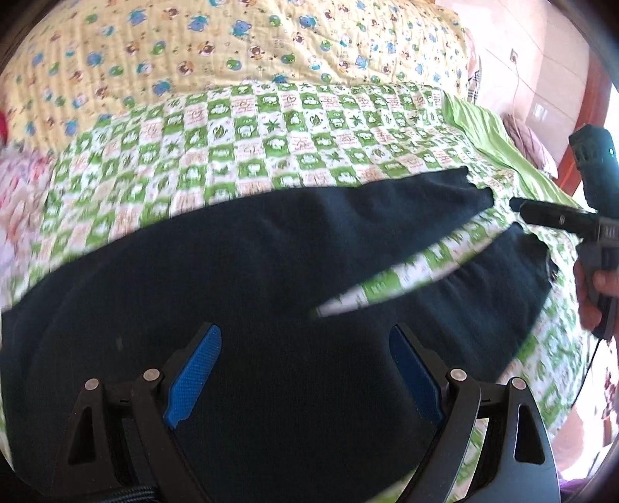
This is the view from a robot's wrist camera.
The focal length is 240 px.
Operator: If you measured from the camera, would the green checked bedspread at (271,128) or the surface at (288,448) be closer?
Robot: the surface at (288,448)
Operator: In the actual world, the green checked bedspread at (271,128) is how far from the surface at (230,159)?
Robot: about 4 inches
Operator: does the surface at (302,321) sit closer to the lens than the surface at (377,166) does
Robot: yes
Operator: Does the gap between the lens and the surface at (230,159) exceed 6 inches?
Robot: yes
